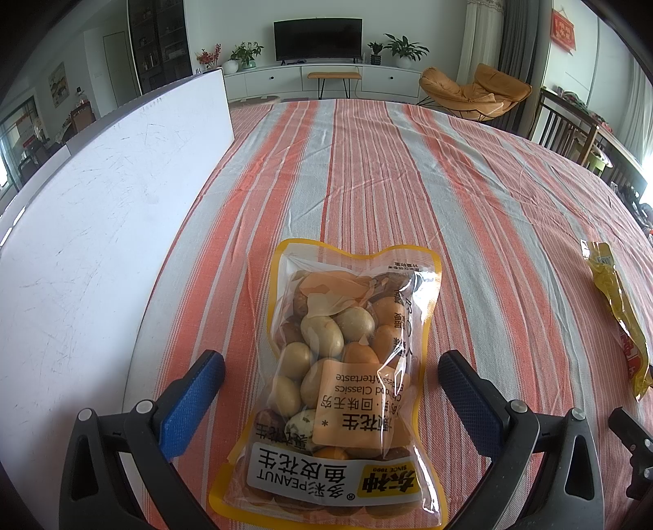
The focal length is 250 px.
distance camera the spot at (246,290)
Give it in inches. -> Its depth is about 5.4 inches.
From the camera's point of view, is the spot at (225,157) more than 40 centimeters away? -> no
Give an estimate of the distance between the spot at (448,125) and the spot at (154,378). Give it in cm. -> I'd say 45.7 centimeters.
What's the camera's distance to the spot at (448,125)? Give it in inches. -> It's about 12.1 inches away.
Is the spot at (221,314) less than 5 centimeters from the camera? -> no
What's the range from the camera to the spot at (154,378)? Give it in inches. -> Maybe 4.1 inches.
